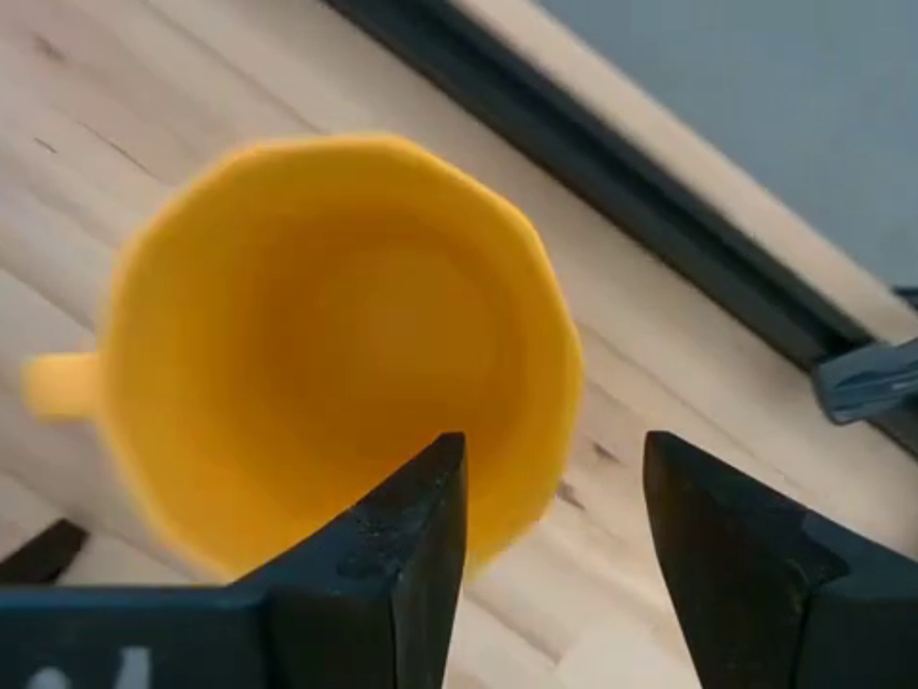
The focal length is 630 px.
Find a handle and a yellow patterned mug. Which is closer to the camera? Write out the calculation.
Handle: pixel (60, 374), depth ~ 13.0 cm
Yellow patterned mug: pixel (341, 324), depth ~ 18.6 cm
Compare the depths: 13.0 < 18.6
Answer: handle
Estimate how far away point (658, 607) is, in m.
0.229
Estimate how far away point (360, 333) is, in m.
0.188
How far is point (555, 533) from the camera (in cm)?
22.5
